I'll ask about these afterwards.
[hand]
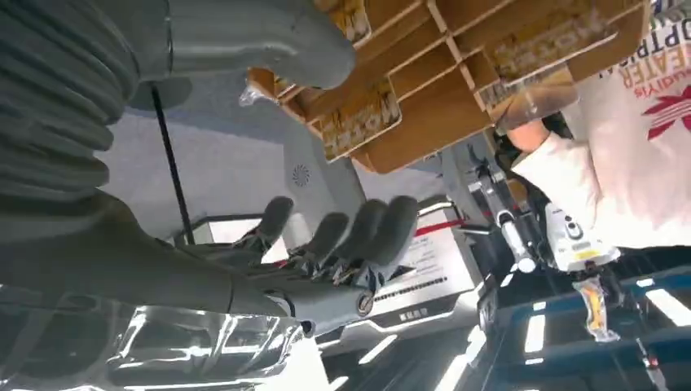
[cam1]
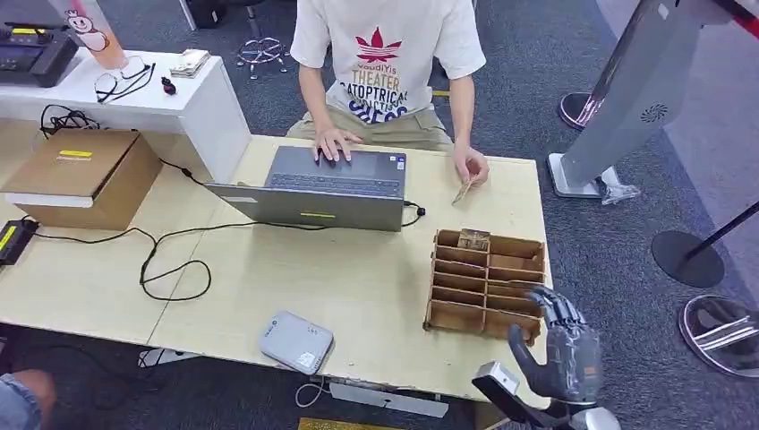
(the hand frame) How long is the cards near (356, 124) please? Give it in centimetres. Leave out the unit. 5.4
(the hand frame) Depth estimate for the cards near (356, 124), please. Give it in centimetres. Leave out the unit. 22.0
